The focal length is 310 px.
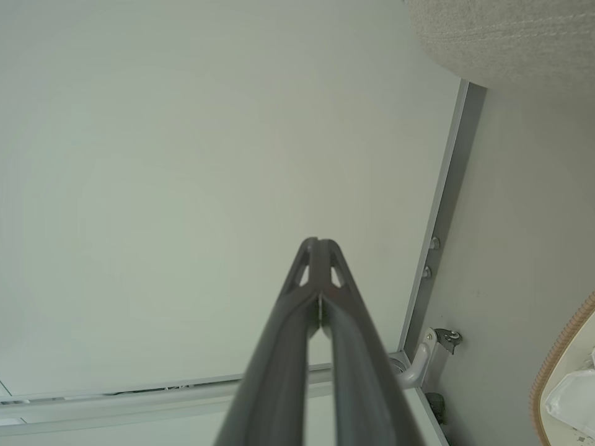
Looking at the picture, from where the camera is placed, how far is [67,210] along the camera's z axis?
0.629 m

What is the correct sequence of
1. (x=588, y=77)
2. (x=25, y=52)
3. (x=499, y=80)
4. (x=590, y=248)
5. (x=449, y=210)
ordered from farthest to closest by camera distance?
(x=449, y=210) → (x=25, y=52) → (x=590, y=248) → (x=499, y=80) → (x=588, y=77)

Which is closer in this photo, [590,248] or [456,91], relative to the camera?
[590,248]

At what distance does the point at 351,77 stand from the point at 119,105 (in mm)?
426

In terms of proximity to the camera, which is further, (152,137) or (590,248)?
(152,137)

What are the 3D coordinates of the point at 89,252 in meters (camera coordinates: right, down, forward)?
(-0.456, 0.065, 0.676)

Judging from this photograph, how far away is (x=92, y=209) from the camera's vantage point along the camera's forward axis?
642 millimetres

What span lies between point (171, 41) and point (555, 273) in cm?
75.6

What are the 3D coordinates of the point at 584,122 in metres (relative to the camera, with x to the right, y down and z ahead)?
(0.420, -0.147, 0.411)

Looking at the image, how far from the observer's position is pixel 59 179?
1.965ft

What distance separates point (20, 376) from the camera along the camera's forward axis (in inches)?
33.09

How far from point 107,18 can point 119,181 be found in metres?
0.287

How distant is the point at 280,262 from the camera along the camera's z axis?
75.3cm

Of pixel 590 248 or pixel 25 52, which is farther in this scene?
pixel 25 52

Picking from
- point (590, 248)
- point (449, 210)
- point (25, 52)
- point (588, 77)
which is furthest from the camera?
point (449, 210)

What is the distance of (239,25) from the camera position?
0.522 m

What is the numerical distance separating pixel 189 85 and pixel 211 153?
5.15 inches

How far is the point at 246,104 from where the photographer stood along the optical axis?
584mm

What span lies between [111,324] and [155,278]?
182mm

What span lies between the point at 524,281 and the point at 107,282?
882 millimetres

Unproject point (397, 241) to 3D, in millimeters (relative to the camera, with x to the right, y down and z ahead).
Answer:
(250, 46, 743)

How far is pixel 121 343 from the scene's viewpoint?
0.801 metres

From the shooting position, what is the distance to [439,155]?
2.090ft
